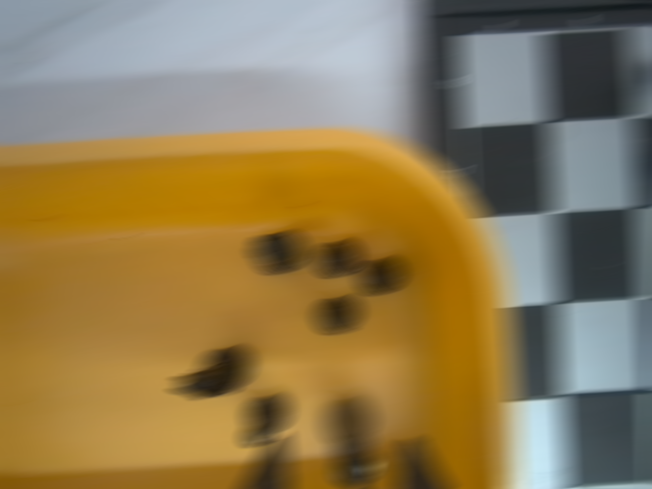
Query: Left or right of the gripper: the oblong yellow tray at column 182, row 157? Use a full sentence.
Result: In this image, the oblong yellow tray at column 182, row 157 sits on the gripper's left.
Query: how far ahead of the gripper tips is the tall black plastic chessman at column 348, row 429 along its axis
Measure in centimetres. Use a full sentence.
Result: The remaining forward travel before the fingers are even with the tall black plastic chessman at column 348, row 429 is 3.6 cm.
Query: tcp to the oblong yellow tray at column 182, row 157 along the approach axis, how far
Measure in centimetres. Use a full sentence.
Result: Along the tool axis, the oblong yellow tray at column 182, row 157 sits beyond the tool tip by 3.7 cm.
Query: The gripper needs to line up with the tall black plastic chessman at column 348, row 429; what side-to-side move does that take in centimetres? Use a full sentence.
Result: The arm's lateral step to align the jaws with the tall black plastic chessman at column 348, row 429 is 0.3 cm right.
